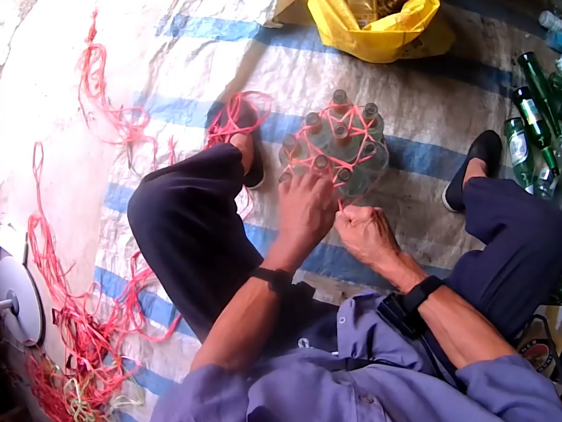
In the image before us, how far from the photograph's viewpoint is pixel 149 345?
0.912m

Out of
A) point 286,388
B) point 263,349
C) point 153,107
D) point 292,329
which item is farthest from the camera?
point 153,107

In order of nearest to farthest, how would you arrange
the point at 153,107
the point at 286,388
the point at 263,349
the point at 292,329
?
the point at 286,388 → the point at 263,349 → the point at 292,329 → the point at 153,107

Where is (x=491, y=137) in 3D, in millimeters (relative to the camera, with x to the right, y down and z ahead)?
(575, -196, 735)

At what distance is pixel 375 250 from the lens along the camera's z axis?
44.4cm

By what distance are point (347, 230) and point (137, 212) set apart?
0.308 meters

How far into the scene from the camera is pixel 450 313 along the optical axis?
354 mm

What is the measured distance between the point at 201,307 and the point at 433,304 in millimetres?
314

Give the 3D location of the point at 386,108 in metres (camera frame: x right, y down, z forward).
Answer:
(0.281, -0.270, 0.802)

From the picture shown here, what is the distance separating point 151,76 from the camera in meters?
0.936

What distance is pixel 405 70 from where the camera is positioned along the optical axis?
799mm

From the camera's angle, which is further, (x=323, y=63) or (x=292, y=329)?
(x=323, y=63)

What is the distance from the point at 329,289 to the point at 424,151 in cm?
43.2

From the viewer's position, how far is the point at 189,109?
0.922m

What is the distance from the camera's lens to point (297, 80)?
849 mm

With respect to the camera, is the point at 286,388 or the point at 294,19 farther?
the point at 294,19

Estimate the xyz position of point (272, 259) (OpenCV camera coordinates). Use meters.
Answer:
(-0.013, 0.073, 0.485)

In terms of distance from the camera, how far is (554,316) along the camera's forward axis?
0.581m

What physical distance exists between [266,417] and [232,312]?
191 millimetres

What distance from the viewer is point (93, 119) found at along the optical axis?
0.991m

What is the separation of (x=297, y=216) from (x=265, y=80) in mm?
521

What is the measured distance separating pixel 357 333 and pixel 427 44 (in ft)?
2.481

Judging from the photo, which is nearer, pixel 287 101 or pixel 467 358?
pixel 467 358
